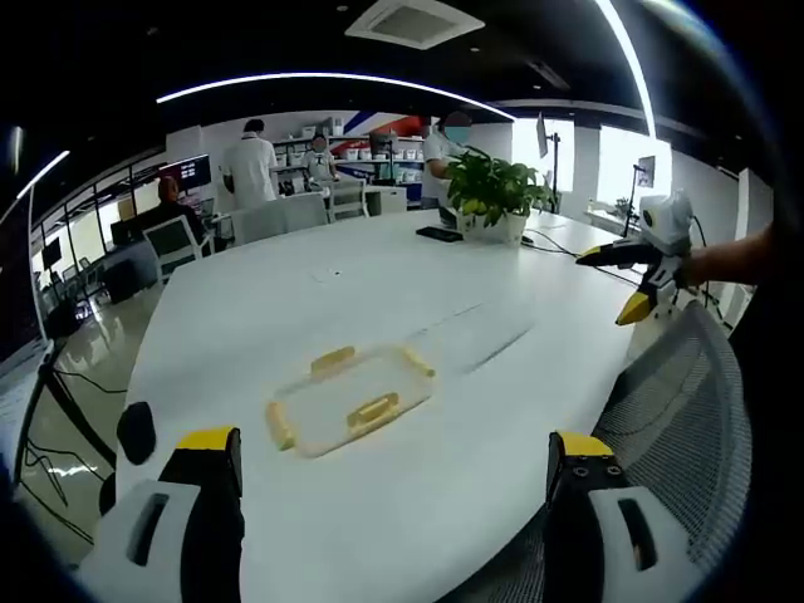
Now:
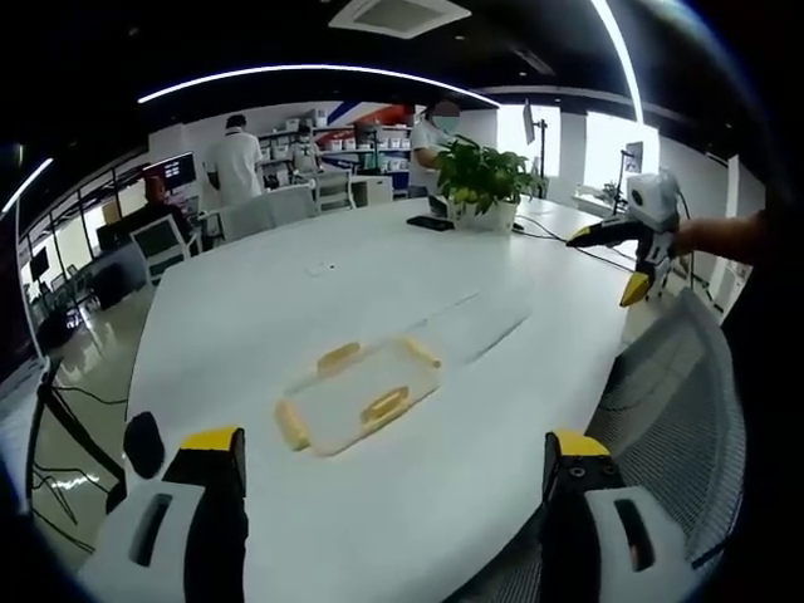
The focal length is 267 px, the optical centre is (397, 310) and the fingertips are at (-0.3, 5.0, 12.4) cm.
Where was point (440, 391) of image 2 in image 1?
[433, 399]
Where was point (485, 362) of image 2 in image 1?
[483, 373]
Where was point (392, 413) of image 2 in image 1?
[382, 419]
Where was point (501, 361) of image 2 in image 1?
[500, 372]
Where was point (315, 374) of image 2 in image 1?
[309, 377]
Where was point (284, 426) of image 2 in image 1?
[272, 426]
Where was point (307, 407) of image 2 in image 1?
[297, 408]
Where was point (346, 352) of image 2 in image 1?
[340, 356]
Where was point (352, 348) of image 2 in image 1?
[347, 353]
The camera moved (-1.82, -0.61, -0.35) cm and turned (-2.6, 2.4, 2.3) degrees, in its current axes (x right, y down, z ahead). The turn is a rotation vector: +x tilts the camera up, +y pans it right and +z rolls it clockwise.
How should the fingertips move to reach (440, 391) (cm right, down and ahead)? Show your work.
In image 1: (433, 399)
Lens distortion: small
Corrected for the turn = (433, 399) rotated by (2.6, -2.4, -2.3) degrees = (424, 384)
Shift in x = 424 − 440 = -16 px
Pixels from centre = 424 − 397 = 27 px
Depth = (focal length × move right − pixels from centre × move ahead) ÷ shift = (267 × (-1.82) − 27 × (-0.35)) ÷ (-16) = (-485.94 − (-9.45)) ÷ (-16) = -476.49 ÷ (-16) = 29.8 cm
Right of the camera ≈ 4.9 cm
Down from the camera ≈ 9.4 cm
Offset = (right, down, depth) − fingertips = (4.9, 9.4, 29.8) − (-0.3, 5.0, 12.4) = (5.2, 4.4, 17.4) cm
Between the fingers? no
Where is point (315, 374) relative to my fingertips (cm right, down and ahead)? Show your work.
In image 1: (309, 377)
Lens distortion: too large to triangulate
Depth ≈ 32.7 cm
Right of the camera ≈ -10.6 cm
Down from the camera ≈ 8.3 cm
Offset = (right, down, depth) − fingertips = (-10.6, 8.3, 32.7) − (-0.3, 5.0, 12.4) = (-10.3, 3.3, 20.3) cm
Between the fingers? no
